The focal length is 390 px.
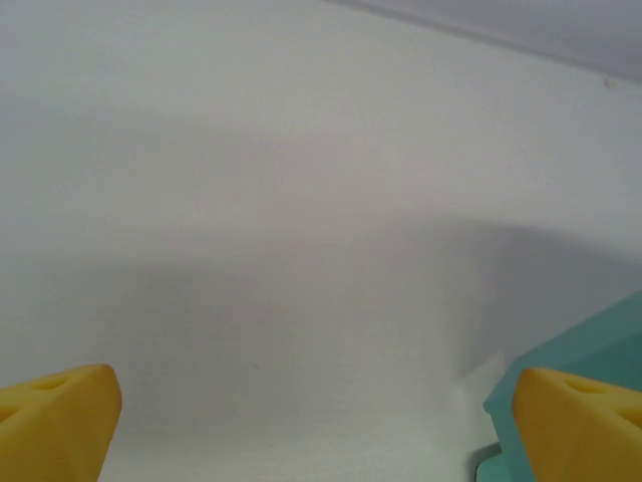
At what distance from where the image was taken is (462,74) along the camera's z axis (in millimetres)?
391

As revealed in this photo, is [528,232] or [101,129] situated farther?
[528,232]

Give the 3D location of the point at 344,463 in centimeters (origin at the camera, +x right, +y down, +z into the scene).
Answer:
(1.2, 10.2, 18.0)

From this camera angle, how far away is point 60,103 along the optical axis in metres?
0.234

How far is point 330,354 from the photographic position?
0.205 meters

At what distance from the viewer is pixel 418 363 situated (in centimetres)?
21.7

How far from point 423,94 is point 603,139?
0.698ft

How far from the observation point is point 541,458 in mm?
84

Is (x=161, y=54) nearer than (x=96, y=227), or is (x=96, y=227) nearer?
(x=96, y=227)

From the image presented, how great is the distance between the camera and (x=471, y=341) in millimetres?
234

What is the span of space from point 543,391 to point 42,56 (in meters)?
0.315

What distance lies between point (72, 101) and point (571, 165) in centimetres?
40.7

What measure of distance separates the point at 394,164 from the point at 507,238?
0.325 feet

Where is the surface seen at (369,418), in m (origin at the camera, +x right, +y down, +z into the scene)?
(0.026, 0.088, 0.194)

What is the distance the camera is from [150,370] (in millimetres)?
176

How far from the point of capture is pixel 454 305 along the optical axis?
244 mm

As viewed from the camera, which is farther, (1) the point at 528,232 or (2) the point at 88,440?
(1) the point at 528,232
